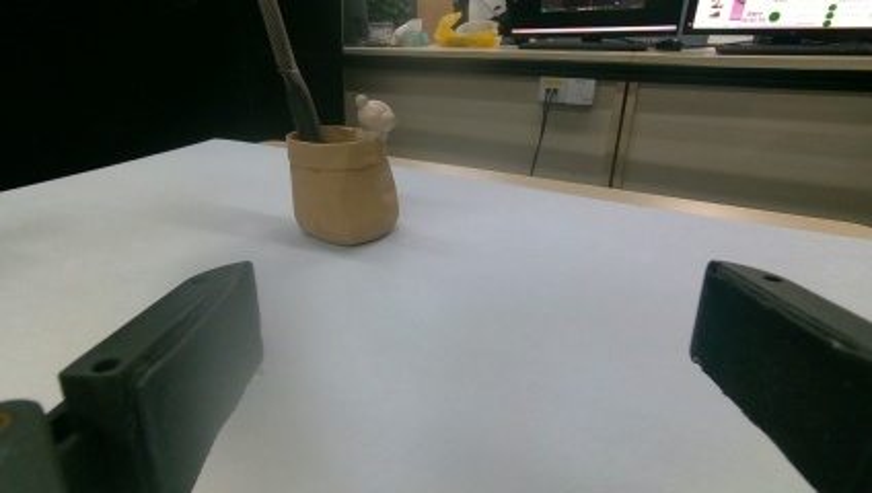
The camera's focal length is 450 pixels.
need distance the small tan pouch-like cup located at (344, 190) to the small beige figurine located at (377, 118)
(in centimeters) Roughly is fine. -> 6 cm
Looking at the picture, what's the actual width of the small tan pouch-like cup located at (344, 190)? (in centimeters) Roughly is fine. -> 7 cm
the depth at the small beige figurine located at (377, 118)? (in centimeters) Roughly is fine. -> 32 cm
Estimate the distance from the camera to the small tan pouch-like cup located at (344, 190). (in centimeters) Roughly is fine. -> 32 cm
